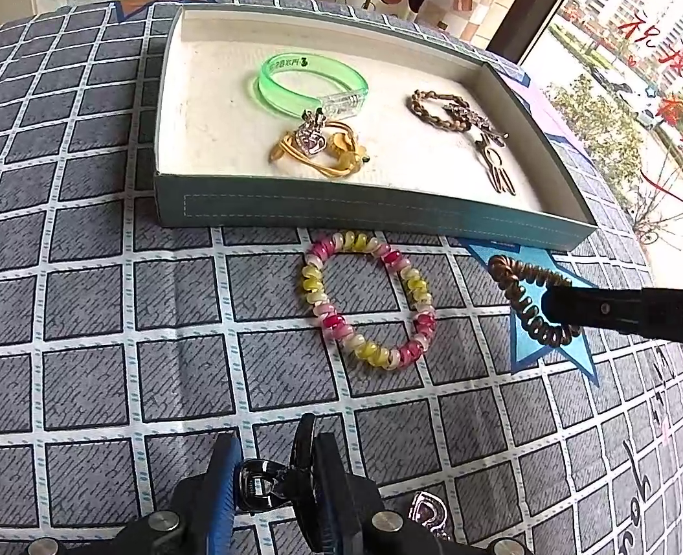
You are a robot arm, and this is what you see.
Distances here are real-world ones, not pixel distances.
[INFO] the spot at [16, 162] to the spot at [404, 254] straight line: 23.2 centimeters
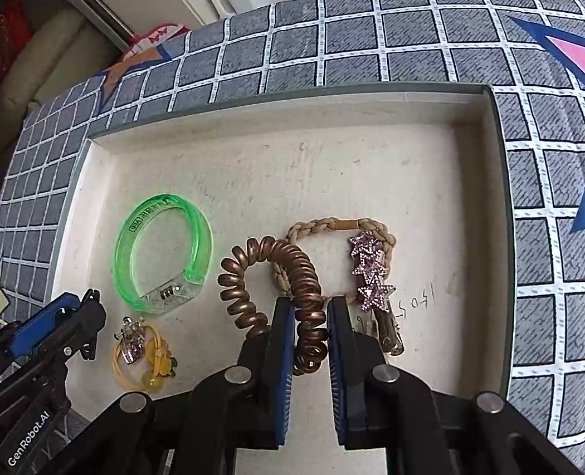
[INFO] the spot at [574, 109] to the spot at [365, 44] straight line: 14.6 centimeters
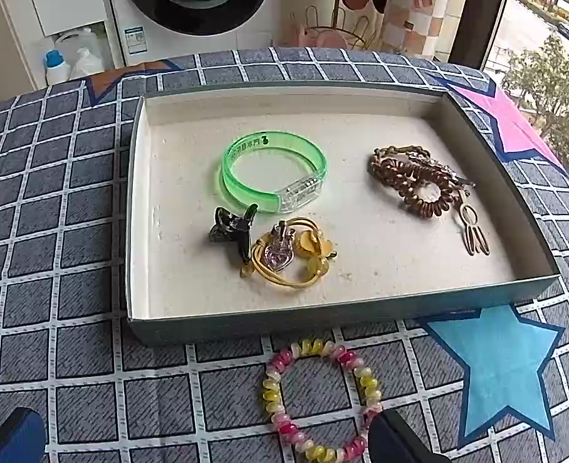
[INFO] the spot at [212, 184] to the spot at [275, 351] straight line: 13.3 centimeters
